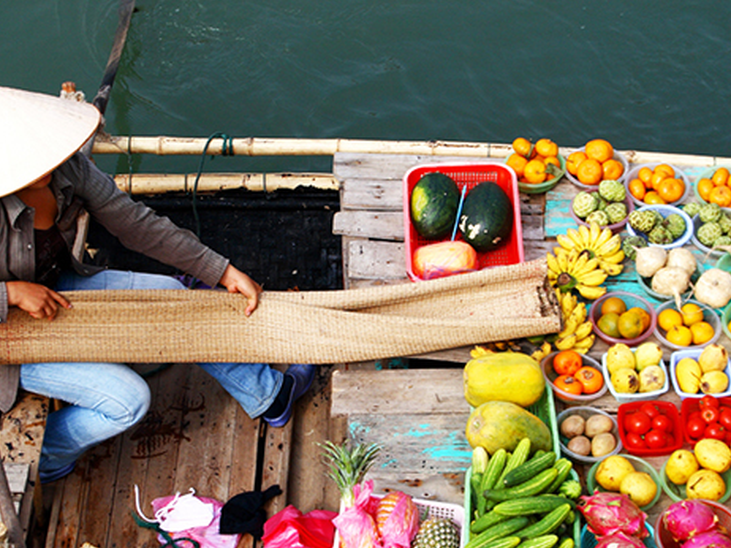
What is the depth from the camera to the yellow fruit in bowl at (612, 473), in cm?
296.7
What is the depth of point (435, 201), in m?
3.689
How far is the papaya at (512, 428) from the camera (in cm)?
295.3
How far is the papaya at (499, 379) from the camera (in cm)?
309.8
